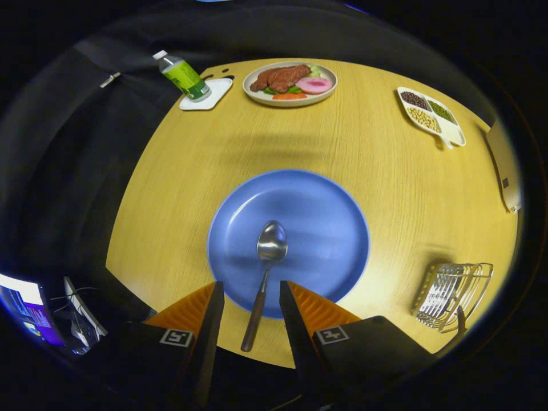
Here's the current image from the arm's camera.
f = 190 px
What's the distance from my viewpoint to the food plate seen at 290,84 in centimeters? Answer: 31.1 centimeters.
Less than 40 centimeters between the lens and the spoon seen at 265,274? Return a boolean. Answer: true
How far from the camera would you say the blue plate seen at 321,228 is in centimeters? Answer: It's 23.4 centimeters away.
how far away is the surface at 216,269 from the camera in this shot
Report lengths in centimeters. Answer: I'd estimate 23.2 centimeters.
For my depth test, please say which of the surface at 138,184 and the table seen at 384,188 is the farther object. Answer: Probably the surface at 138,184.
The surface at 383,239 is how far from the camera in centimeters? Answer: Somewhere near 21.3 centimeters.
How far from the camera would you say the surface at 305,313 is in centimeters? Answer: I'd estimate 9.4 centimeters.
Can you estimate how far the table seen at 384,188 is from the blue plate seen at 321,228 in centimeters? Answer: Approximately 11.5 centimeters.
